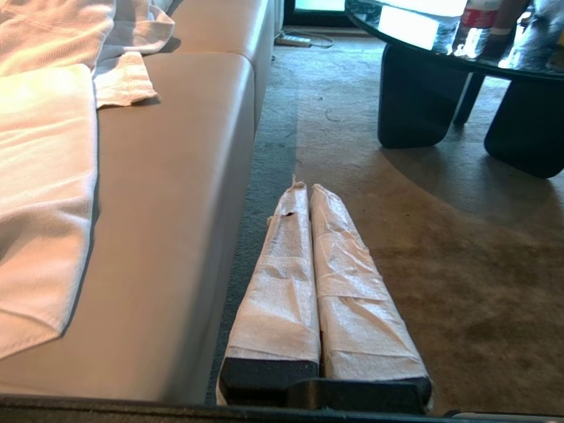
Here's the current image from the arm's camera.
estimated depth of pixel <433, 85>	119 centimetres.
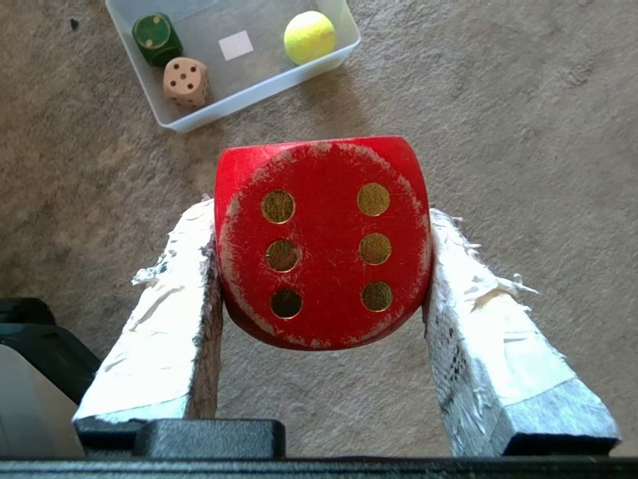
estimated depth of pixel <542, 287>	62 centimetres.
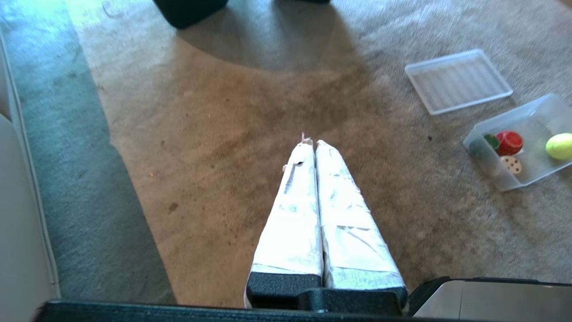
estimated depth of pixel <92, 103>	85 centimetres.
